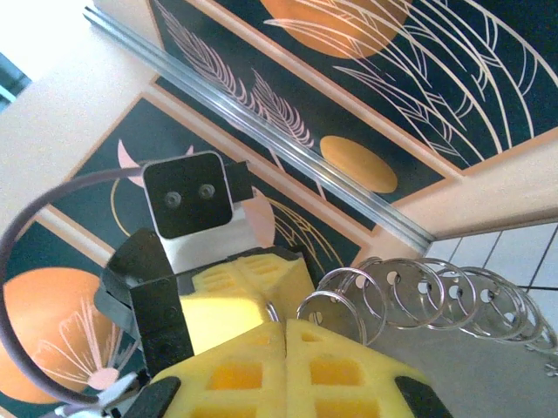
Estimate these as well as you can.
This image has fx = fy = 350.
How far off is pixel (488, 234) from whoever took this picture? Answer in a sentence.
I'd estimate 55.8 cm.
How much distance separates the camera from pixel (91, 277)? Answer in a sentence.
It's roughly 70.6 cm from the lens.
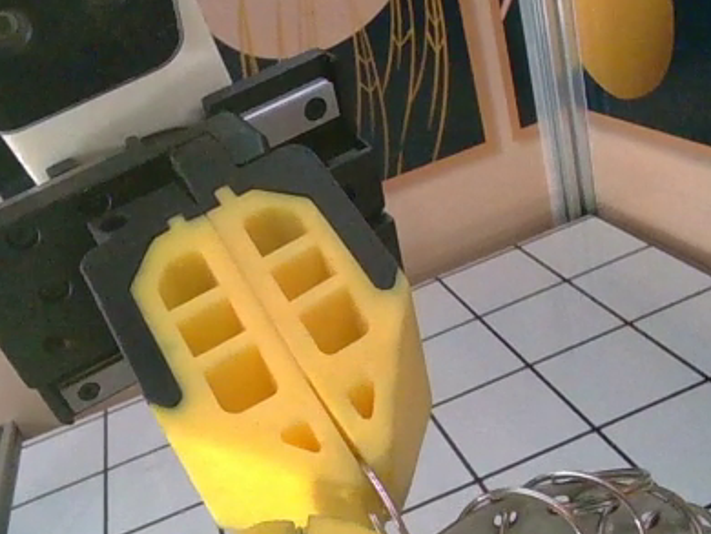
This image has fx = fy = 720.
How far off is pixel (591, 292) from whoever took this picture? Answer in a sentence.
I'd estimate 73.2 cm.
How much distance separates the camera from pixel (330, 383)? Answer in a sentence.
It's roughly 11.9 cm from the lens.
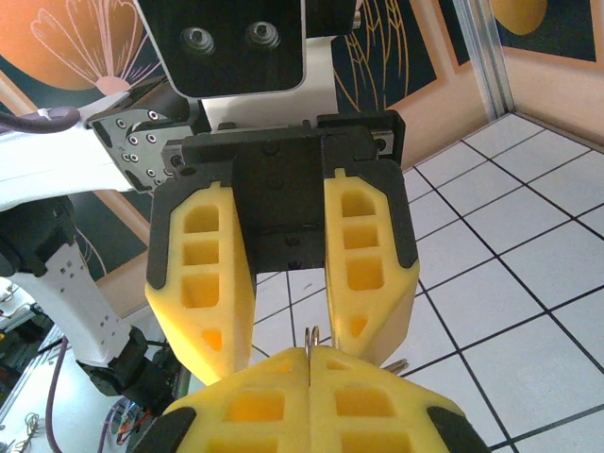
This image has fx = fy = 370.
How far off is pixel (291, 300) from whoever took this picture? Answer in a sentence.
I'd estimate 62.5 cm.
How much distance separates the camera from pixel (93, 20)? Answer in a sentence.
It's roughly 60.5 cm from the lens.
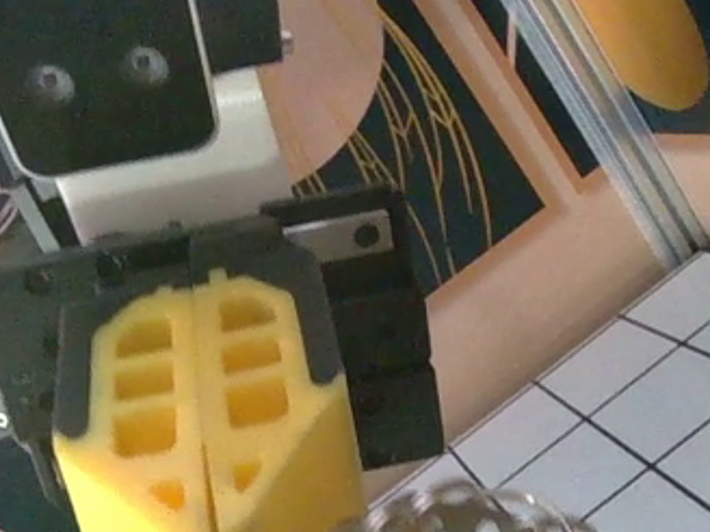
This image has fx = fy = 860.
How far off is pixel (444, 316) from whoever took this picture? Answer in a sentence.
I'd estimate 83.8 cm.
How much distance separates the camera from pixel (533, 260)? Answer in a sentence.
It's roughly 84.6 cm from the lens.
